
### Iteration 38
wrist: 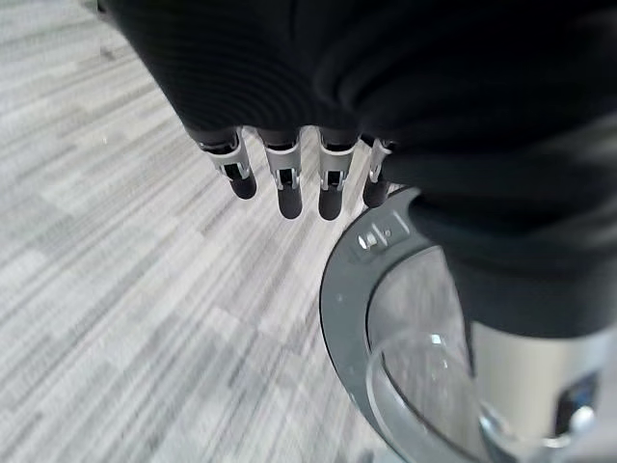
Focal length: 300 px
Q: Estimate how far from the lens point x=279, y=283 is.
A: 65.0 cm
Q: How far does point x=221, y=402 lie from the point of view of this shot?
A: 49.4 cm
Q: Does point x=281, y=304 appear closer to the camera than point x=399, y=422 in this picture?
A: nope

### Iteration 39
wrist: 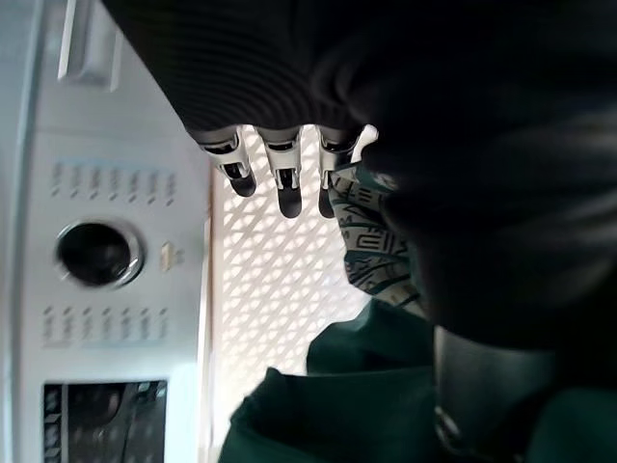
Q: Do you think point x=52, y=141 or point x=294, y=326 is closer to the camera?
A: point x=52, y=141
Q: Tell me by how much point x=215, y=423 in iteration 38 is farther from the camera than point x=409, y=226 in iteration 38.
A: 18.1 cm
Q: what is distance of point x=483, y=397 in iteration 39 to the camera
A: 6.9 cm
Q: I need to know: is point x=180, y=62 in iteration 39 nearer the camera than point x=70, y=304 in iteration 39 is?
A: yep
